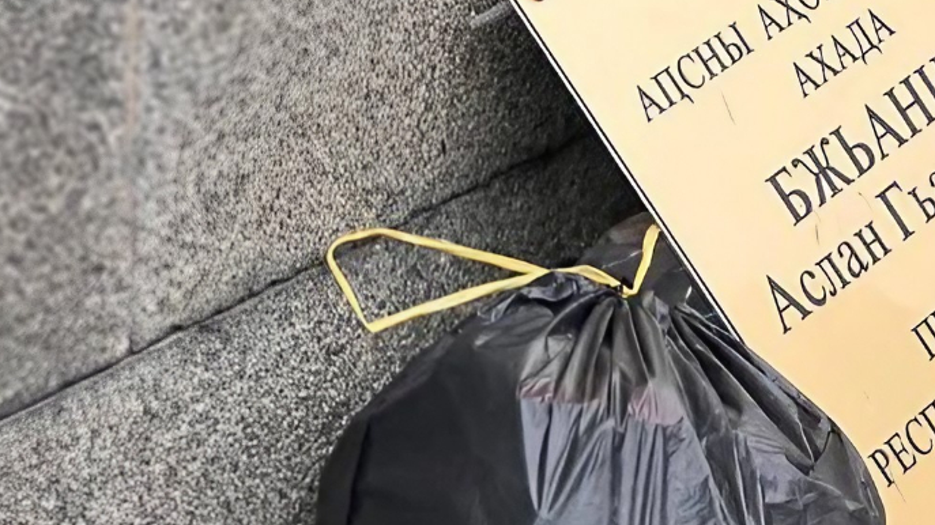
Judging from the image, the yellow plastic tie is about 0.19m long.
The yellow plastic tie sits 1.43m from the camera.
